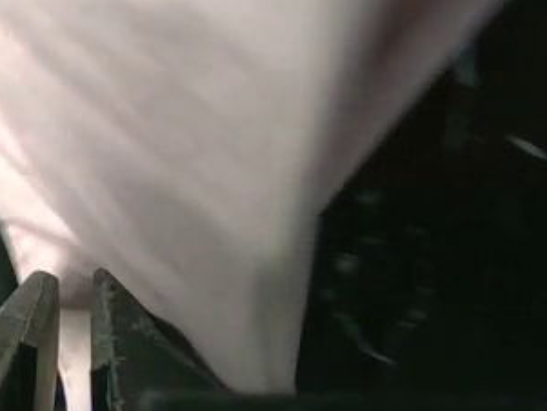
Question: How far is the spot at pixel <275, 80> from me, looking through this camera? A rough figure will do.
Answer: 0.13 m

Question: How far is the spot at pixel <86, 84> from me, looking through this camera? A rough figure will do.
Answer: 0.15 m

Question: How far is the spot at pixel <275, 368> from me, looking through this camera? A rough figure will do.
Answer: 0.15 m

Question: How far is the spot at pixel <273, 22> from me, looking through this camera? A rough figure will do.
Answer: 0.12 m

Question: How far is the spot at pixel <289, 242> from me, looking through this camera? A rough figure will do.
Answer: 0.14 m

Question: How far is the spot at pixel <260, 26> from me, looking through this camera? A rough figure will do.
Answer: 0.13 m

